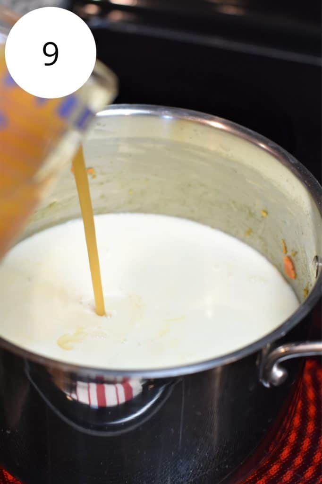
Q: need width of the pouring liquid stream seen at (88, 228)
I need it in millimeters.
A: I'd estimate 7mm.
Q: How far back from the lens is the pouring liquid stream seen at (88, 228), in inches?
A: Roughly 29in from the viewpoint.
